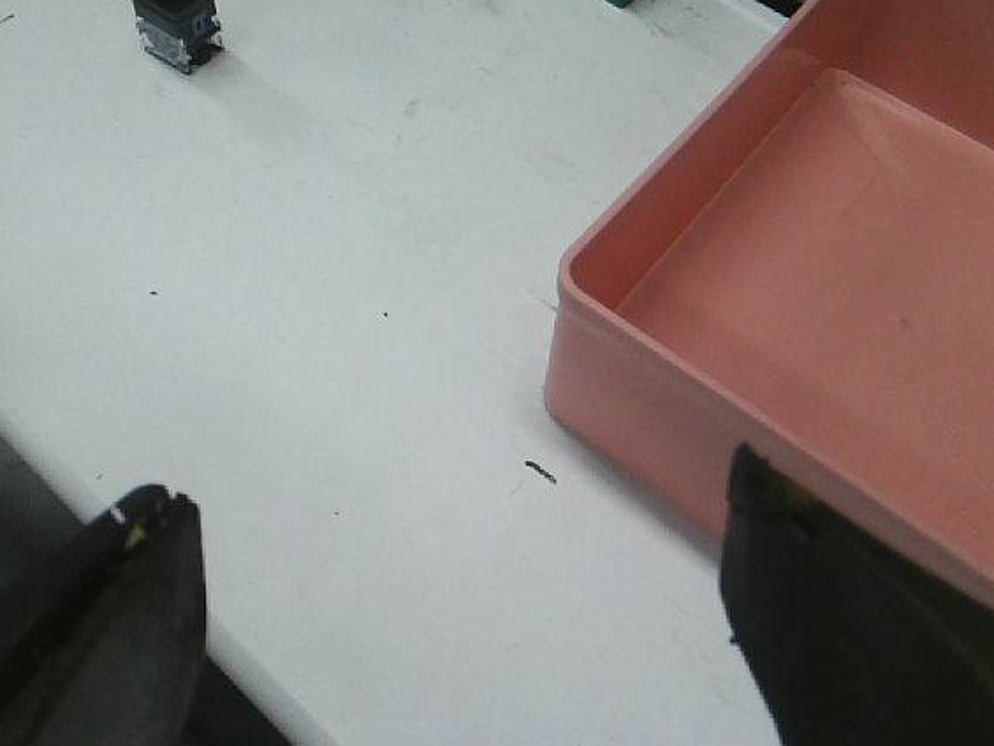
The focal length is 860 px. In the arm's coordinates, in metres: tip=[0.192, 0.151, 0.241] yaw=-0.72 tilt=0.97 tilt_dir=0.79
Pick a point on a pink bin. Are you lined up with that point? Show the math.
Pink bin: at (790, 291)
Where the gripper would land if lowered straight down: below the picture
Offset right in the picture ~ 0.183 m
Offset up in the picture ~ 0.206 m
Picture right, in the arm's axes = (cos(yaw), sin(yaw)) = (cos(-0.72), sin(-0.72)) = (0.752, -0.659)
Picture up, in the arm's axes = (-sin(yaw), cos(yaw)) = (0.659, 0.752)
Move = offset right * picture right + offset up * picture up = 0.183 * (0.752, -0.659) + 0.206 * (0.659, 0.752) = (0.273, 0.034) m
New position = tip + move = (0.192, 0.151) + (0.273, 0.034) = (0.465, 0.185) m
Distance to move = sqrt(0.273**2 + 0.034**2) = 0.275 m
Lined up (within 0.02 m)? 0.275 >= 0.02, so no
